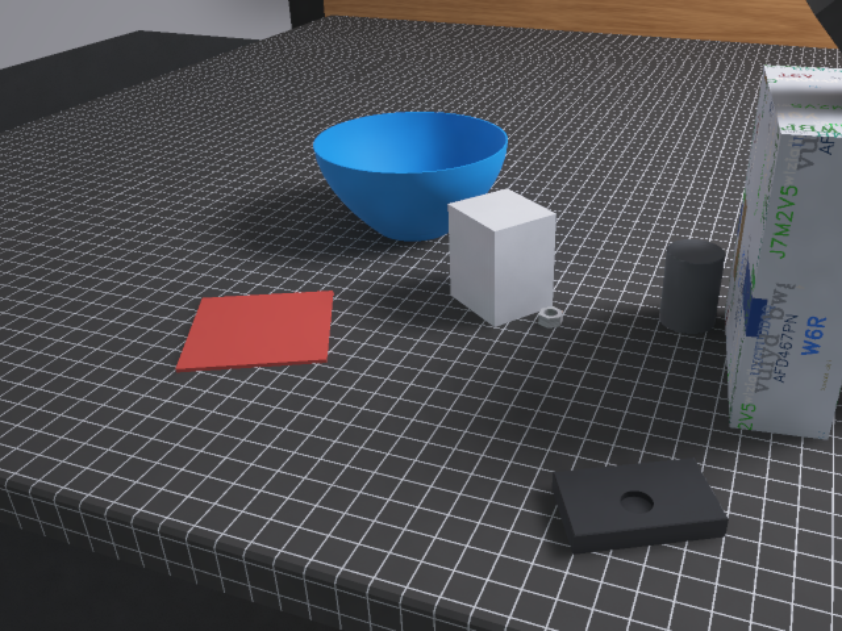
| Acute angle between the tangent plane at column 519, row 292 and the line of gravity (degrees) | 0° |
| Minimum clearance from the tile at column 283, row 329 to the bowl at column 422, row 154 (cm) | 6.6 cm |
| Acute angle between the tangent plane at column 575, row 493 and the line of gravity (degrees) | 90° |
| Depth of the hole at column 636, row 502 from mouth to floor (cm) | 0.3 cm |
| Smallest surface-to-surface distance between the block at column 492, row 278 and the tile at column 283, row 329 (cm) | 7.3 cm |
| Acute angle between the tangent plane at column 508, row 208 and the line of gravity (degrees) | 90° |
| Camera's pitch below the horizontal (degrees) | 30° |
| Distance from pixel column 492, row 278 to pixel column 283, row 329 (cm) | 12.4 cm |
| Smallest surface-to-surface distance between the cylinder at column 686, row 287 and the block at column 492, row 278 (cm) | 6.4 cm |
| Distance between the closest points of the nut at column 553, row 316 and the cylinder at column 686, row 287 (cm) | 5.7 cm |
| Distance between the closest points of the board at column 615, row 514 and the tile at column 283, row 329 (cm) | 15.4 cm |
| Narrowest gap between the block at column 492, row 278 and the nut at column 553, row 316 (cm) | 0.7 cm |
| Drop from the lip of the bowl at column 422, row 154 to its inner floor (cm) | 6.0 cm |
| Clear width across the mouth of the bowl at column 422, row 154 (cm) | 13.2 cm |
